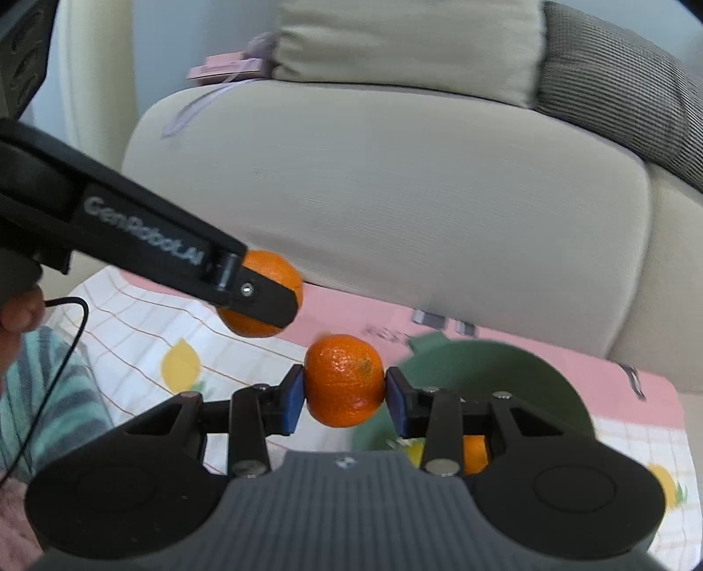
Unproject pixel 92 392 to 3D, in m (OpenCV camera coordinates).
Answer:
(-0.248, 0.101, 0.240)

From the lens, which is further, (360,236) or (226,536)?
(360,236)

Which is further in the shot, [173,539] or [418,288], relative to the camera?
[418,288]

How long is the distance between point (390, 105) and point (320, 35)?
0.174m

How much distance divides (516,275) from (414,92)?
28.0cm

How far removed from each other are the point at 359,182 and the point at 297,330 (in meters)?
0.204

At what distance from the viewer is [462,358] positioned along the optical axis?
268 millimetres

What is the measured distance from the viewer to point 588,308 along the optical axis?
0.351m

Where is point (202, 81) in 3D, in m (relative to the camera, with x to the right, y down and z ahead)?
(-0.290, -0.433, 0.529)

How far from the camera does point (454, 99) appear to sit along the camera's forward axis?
14.27 inches

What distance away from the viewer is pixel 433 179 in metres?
0.379

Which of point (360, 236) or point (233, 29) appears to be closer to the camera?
point (360, 236)

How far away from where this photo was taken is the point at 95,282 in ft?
1.246

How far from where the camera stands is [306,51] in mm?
404

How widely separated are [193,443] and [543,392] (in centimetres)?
27.8

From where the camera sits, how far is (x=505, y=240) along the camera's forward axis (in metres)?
0.369

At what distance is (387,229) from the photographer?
41.4 centimetres

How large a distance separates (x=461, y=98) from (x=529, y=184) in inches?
5.80

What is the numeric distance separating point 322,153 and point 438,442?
0.418m

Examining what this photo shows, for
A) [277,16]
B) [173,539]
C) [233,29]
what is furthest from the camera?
[233,29]

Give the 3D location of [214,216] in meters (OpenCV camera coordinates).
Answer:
(-0.210, -0.123, 0.502)

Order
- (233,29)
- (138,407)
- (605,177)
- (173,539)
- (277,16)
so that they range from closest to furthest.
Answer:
(173,539) → (138,407) → (605,177) → (277,16) → (233,29)

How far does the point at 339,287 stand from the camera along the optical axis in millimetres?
462
